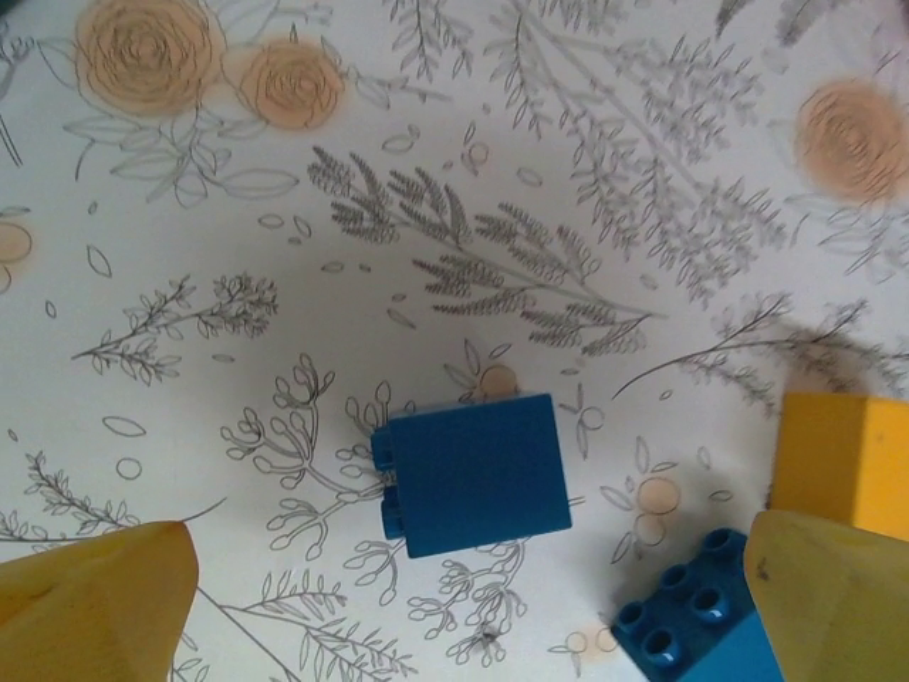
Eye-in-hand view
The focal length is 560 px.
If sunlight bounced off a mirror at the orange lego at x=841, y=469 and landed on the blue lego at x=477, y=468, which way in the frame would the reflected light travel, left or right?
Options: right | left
left
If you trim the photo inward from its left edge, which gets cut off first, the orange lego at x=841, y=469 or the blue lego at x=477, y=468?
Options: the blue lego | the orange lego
the blue lego
